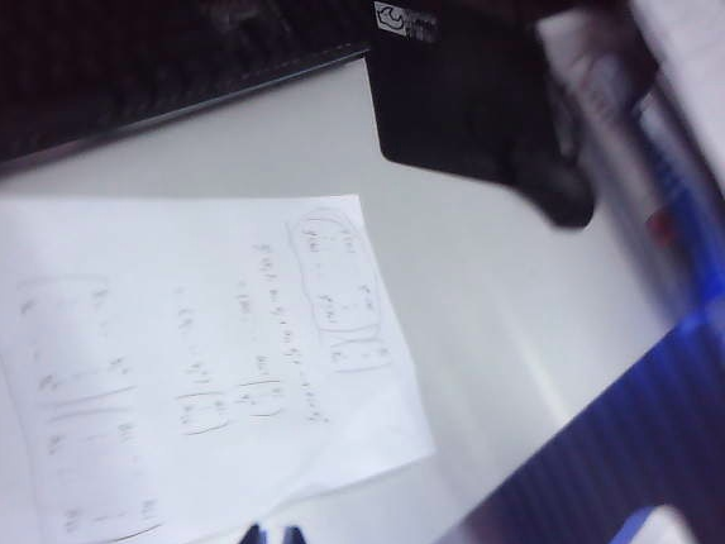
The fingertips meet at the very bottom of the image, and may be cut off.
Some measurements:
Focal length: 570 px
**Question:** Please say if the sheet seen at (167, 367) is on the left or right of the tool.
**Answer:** Left.

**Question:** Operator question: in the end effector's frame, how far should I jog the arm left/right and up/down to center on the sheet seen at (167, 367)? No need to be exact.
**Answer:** 9cm left, 12cm down.

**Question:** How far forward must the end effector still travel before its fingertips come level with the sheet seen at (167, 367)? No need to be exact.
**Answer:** About 22cm.

